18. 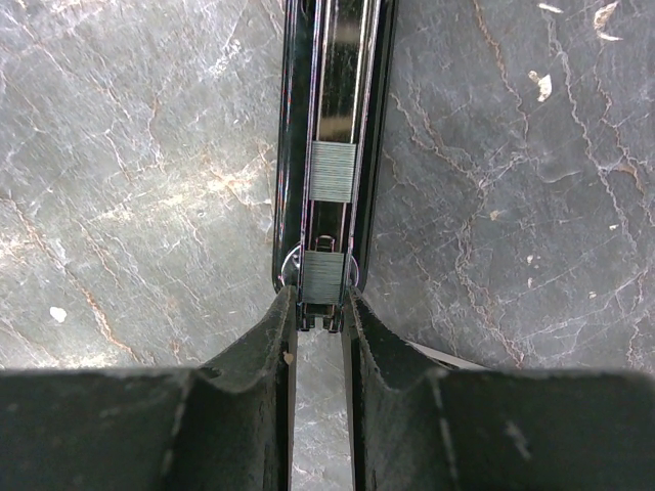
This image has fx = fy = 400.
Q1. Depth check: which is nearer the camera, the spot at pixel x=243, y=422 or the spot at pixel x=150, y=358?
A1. spot at pixel x=243, y=422

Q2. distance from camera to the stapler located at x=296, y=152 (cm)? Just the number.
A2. 12.8

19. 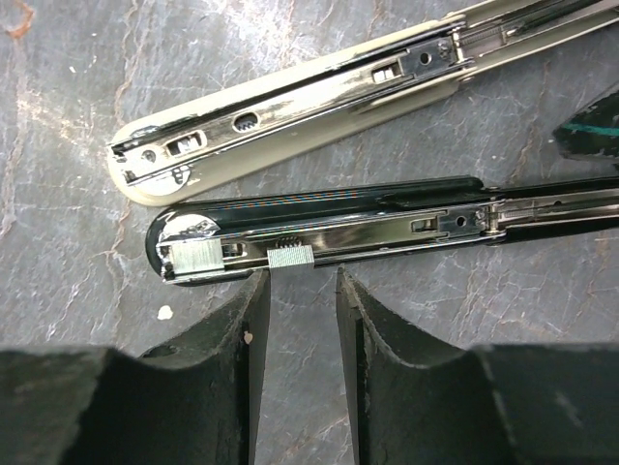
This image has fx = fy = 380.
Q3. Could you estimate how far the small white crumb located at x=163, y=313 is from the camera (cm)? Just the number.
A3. 17.4

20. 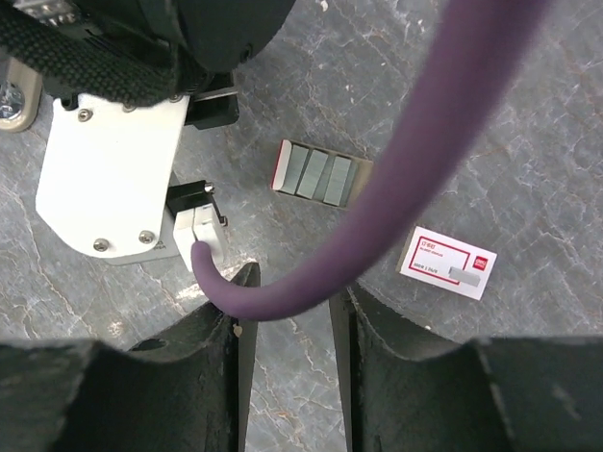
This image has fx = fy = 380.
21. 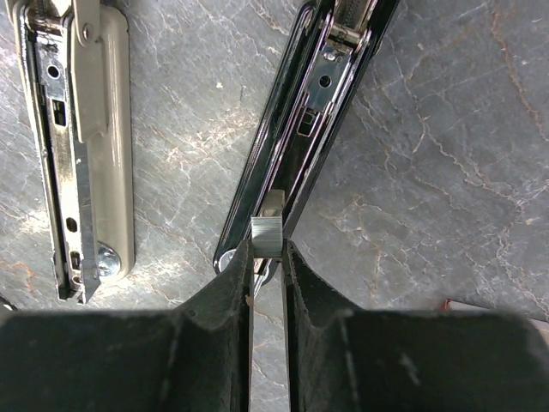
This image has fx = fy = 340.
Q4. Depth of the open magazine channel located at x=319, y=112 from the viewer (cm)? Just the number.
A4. 13.8

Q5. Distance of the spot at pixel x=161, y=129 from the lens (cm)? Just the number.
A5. 15.8

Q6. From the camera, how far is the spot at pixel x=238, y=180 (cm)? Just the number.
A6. 17.0

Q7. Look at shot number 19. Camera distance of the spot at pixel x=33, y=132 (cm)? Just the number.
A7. 15.6

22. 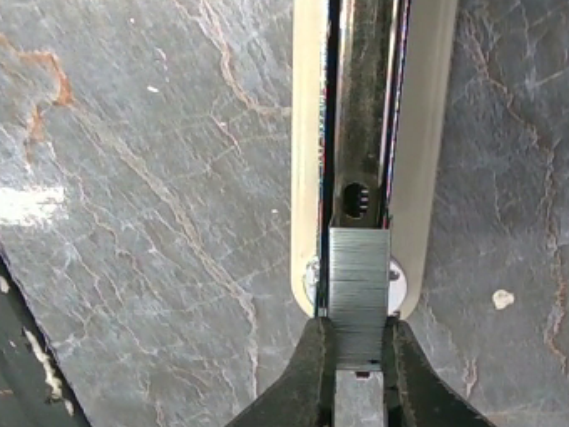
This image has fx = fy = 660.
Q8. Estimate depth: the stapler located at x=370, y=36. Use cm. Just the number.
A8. 11.8

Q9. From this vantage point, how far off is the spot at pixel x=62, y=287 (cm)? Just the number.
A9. 21.3

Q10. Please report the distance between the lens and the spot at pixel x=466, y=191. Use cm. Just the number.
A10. 16.5

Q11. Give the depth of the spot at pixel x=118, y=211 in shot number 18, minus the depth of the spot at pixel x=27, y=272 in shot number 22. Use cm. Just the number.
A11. -6.5

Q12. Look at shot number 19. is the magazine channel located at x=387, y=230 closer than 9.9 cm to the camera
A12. No

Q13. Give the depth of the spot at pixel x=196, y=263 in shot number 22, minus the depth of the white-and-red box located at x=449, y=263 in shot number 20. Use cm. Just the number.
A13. -9.4

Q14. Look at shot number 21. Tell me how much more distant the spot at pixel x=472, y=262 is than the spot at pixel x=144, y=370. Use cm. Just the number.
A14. 15.5

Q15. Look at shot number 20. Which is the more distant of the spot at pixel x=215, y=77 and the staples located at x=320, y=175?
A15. staples located at x=320, y=175

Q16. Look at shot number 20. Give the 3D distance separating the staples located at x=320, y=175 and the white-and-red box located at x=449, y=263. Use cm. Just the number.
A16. 12.0

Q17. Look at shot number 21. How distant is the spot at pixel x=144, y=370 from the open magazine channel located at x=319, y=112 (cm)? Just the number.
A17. 12.3

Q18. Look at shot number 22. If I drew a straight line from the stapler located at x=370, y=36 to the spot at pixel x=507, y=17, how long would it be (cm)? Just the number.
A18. 4.0

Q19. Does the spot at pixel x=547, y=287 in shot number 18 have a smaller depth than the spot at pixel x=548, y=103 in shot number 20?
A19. Yes

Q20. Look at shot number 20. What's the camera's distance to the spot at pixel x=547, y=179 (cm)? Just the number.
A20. 29.9

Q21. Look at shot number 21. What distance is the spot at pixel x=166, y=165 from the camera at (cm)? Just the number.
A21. 16.8

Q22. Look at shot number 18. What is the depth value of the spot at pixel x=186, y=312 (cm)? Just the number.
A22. 16.5

